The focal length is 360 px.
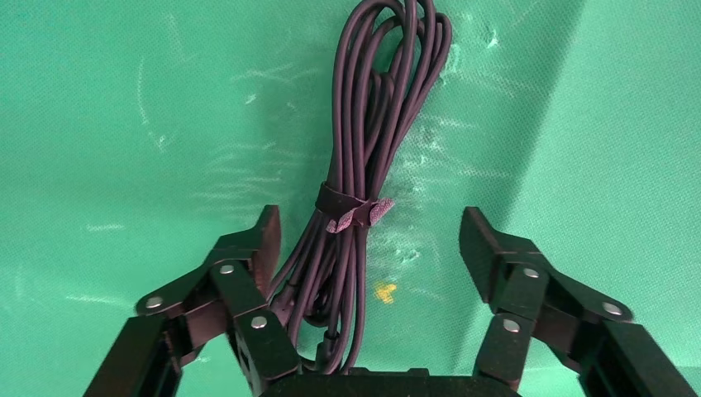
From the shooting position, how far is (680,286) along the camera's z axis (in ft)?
0.603

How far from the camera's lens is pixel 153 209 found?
0.182 m

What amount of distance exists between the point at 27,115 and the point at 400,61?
0.587ft

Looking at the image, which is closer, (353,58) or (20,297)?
(353,58)

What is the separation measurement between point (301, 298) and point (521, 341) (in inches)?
4.14

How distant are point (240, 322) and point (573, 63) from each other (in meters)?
0.172

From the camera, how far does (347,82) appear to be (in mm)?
146

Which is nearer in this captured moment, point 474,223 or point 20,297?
point 474,223

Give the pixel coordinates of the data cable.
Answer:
(374, 124)

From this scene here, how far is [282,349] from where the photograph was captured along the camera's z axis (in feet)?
0.269

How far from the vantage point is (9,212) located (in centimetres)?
18.4

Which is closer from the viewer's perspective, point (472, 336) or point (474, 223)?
point (474, 223)

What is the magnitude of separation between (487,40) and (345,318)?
0.141m

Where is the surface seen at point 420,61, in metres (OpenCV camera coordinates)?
(0.029, -0.059, 0.149)

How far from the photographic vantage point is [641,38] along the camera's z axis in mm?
157

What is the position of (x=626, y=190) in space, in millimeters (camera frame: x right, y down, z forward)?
(133, -6, 173)

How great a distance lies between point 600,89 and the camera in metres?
0.162

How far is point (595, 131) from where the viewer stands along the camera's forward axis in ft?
0.547
